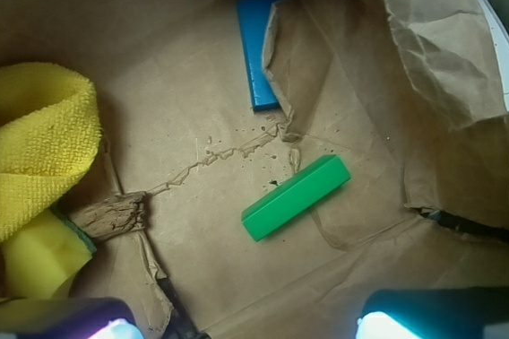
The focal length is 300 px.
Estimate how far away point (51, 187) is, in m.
0.138
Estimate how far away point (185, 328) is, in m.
0.180
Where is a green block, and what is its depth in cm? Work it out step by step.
Location: (327, 173)
Opposite edges: (246, 228), (342, 163)
Span in the image = sqrt((342 - 246)^2 + (228 - 163)^2) = 116 px
Real span: about 6.0 cm
Distance = focal length * real span / span in the image = 300 * 6.0 / 116 = 15.5 cm
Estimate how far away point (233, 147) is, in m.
0.182
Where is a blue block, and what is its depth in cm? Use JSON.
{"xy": [253, 10], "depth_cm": 16.0}
